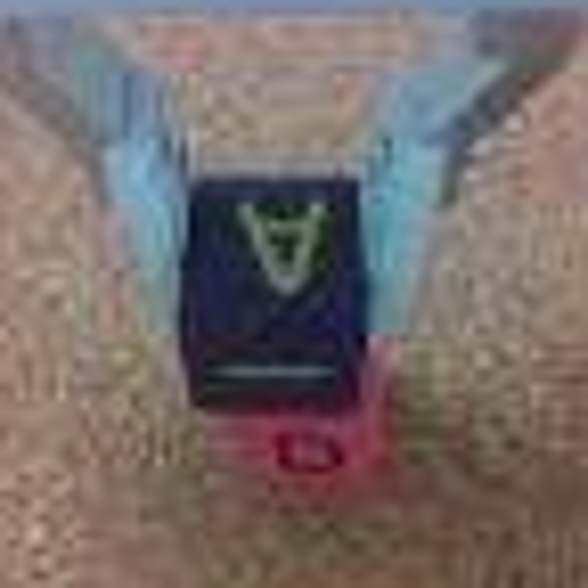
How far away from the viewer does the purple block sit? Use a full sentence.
The purple block is at a depth of 6.0 inches.
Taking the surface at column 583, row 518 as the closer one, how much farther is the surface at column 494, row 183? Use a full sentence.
Seen from the camera, the surface at column 494, row 183 lies further off than the surface at column 583, row 518 by about 2.6 inches.
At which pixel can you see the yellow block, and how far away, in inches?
I can't tell, because I don't see any yellow block.
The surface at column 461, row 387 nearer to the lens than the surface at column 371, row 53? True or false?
true
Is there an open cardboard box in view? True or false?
false
